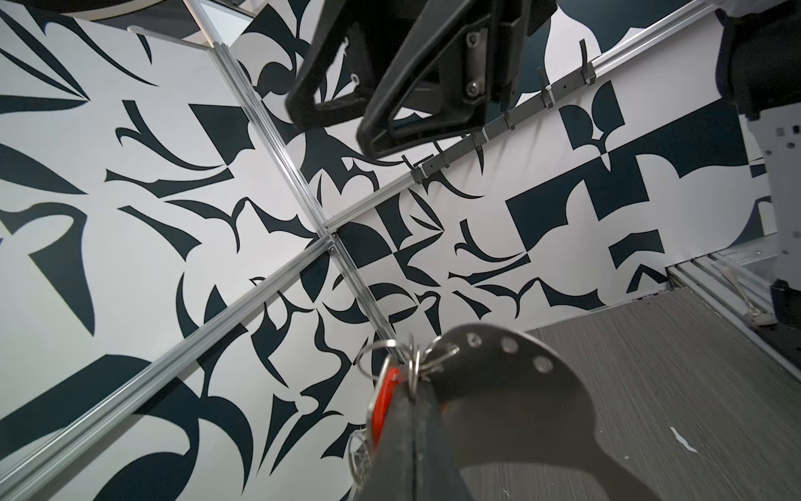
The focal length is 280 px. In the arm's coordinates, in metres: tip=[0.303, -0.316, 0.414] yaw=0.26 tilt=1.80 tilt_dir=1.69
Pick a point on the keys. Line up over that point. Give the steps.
Keys: at (383, 393)
Going straight down, the gripper lands at: (408, 401)
Offset right in the image ≈ -0.003 m
Offset up in the image ≈ -0.007 m (as if seen from straight overhead; perspective puts the point's pixel above the landing spot)
Image right, in the arm's axes = (cos(yaw), sin(yaw)) = (cos(0.26), sin(0.26)) = (0.966, 0.257)
Image up, in the arm's axes = (-sin(yaw), cos(yaw)) = (-0.257, 0.966)
Move = offset right * image right + offset up * image up = -0.003 * (0.966, 0.257) + (-0.007) * (-0.257, 0.966) = (-0.001, -0.008) m
New position = tip + move = (0.303, -0.316) + (-0.001, -0.008) = (0.302, -0.324) m
Length of the move = sqrt((-0.001)^2 + (-0.008)^2) = 0.008 m
Lined up before moving (within 0.02 m)? 0.008 < 0.02, so yes
